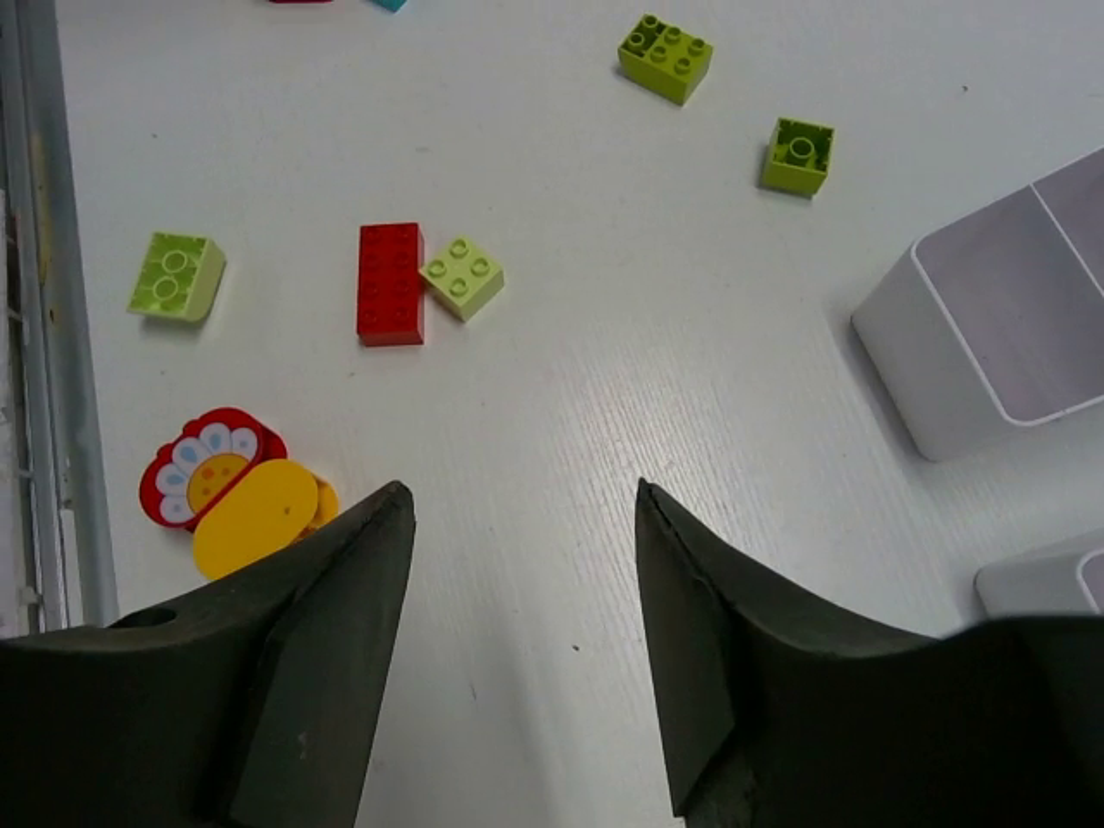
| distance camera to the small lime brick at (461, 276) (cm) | 35.0 |
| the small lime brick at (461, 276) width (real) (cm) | 3.7 |
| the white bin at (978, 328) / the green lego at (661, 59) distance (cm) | 22.9 |
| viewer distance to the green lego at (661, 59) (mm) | 389 |
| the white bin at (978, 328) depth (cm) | 33.8 |
